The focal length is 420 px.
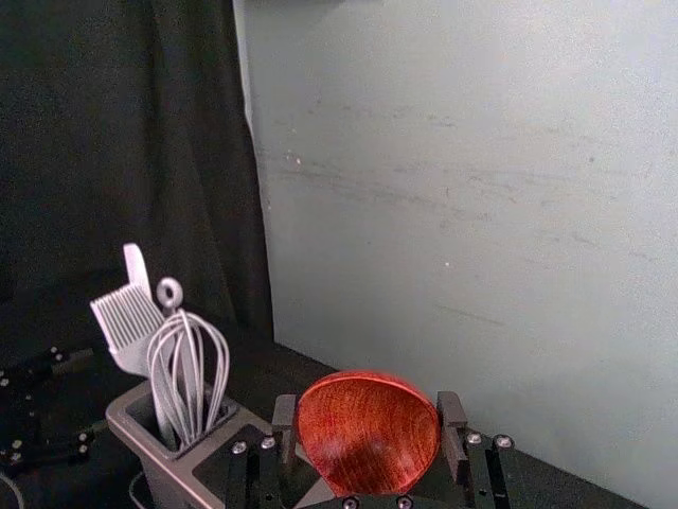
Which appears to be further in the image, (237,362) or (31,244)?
(31,244)

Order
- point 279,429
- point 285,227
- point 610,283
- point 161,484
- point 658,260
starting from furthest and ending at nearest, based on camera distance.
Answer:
1. point 285,227
2. point 610,283
3. point 658,260
4. point 161,484
5. point 279,429

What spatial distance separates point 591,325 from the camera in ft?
2.120

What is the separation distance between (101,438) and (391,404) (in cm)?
41.3

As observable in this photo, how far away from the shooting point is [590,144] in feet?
1.834

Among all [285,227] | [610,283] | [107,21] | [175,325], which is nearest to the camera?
[175,325]

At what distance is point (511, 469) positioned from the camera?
0.120 m

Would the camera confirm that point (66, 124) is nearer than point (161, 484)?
No

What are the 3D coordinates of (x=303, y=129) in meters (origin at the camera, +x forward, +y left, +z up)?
(0.806, 0.067, 0.243)

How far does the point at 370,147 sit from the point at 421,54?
6.77 inches

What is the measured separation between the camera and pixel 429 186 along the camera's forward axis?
27.83 inches

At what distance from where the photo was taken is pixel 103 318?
0.240 m

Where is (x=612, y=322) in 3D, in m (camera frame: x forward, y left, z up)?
(0.628, -0.417, -0.102)

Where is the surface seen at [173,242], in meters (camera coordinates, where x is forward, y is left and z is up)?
(0.875, 0.347, 0.028)

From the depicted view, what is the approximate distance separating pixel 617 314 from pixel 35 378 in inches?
28.81

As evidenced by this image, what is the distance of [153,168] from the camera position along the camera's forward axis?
796 mm

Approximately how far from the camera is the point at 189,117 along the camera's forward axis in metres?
0.794

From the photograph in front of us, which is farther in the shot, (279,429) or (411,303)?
(411,303)

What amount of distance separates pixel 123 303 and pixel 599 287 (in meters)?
0.640

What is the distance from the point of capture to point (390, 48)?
0.658 metres

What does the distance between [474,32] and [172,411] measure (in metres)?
0.603

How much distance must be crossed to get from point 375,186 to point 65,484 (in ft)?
1.976

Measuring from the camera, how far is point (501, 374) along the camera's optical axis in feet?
2.524
